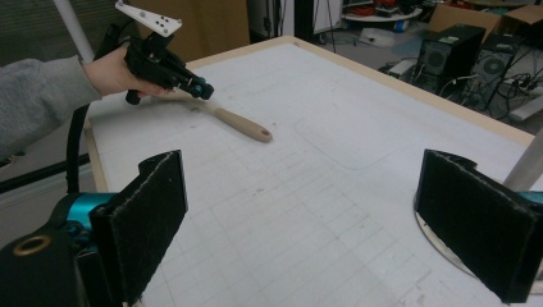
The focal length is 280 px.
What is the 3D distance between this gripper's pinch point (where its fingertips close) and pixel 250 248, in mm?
200

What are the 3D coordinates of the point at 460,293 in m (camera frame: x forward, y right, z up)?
(0.242, 0.165, -0.123)

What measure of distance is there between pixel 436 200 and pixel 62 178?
1.60 meters

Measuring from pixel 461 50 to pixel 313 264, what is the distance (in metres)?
1.73

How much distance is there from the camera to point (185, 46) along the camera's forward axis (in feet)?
6.17

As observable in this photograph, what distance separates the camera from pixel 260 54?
0.70 m

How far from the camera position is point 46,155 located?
57.68 inches

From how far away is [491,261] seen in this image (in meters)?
0.07

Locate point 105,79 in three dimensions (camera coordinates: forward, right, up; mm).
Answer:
(425, -254, 113)

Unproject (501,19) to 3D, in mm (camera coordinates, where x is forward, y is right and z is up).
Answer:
(2027, 1685, 978)

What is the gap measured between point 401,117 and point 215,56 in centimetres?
47.4

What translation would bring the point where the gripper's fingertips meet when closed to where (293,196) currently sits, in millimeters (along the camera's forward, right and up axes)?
(225, 19, -46)

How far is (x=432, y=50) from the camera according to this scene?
152.0 centimetres

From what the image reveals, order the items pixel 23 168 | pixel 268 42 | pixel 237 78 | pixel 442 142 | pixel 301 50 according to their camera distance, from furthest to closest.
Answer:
pixel 23 168, pixel 268 42, pixel 301 50, pixel 237 78, pixel 442 142

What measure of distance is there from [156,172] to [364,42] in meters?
2.78

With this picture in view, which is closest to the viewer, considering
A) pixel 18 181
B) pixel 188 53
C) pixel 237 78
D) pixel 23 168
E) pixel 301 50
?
pixel 237 78

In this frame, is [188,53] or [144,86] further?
[188,53]

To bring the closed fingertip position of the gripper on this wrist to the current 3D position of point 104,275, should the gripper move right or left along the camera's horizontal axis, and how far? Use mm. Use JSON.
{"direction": "left", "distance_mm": 44}

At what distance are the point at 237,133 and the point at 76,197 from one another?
0.37m

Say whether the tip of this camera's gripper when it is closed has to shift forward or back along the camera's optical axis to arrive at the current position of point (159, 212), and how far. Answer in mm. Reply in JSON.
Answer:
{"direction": "back", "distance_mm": 34}

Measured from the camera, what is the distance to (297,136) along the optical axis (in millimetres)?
430

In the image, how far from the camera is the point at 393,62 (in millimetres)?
2182

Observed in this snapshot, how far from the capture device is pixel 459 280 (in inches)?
9.83

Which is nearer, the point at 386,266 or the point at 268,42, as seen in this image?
the point at 386,266

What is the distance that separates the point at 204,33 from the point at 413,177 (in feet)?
6.19

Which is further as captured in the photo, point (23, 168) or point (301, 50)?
point (23, 168)

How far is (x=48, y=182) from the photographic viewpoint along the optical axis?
128.0 centimetres
